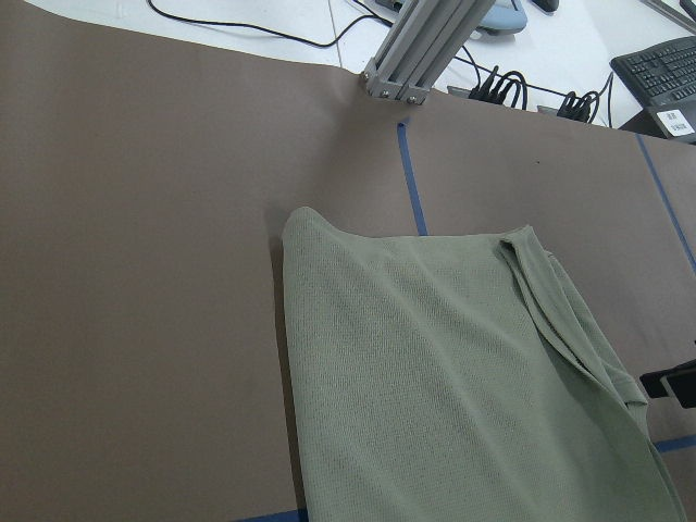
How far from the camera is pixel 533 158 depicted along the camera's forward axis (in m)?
0.592

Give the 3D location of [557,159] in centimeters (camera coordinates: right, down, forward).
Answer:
(25.1, -12.6, 61.0)

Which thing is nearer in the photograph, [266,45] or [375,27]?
[266,45]

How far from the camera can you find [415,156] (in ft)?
1.688

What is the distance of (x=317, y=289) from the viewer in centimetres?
39.9

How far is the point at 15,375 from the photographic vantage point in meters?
0.299

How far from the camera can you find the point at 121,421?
31.1cm

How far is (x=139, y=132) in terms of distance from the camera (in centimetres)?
40.1

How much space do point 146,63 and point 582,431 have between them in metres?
0.493

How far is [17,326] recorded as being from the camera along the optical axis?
310 millimetres

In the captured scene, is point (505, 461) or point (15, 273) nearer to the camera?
point (15, 273)

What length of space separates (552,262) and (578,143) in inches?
8.24

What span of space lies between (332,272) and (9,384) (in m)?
0.227

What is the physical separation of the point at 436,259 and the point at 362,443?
0.182 metres

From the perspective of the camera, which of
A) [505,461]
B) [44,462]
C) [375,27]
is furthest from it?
[375,27]

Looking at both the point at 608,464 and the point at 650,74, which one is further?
the point at 650,74

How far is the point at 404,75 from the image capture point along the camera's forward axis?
19.77 inches

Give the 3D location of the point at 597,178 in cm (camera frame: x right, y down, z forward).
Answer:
(30.8, -10.5, 62.6)

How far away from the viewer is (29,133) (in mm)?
365

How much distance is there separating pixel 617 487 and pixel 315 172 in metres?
0.379

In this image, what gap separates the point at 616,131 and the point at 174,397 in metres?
0.658

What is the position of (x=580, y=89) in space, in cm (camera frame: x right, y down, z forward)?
(40.7, -30.7, 88.8)

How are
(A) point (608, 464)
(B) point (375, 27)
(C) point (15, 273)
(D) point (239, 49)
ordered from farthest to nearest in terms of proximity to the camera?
1. (B) point (375, 27)
2. (D) point (239, 49)
3. (A) point (608, 464)
4. (C) point (15, 273)
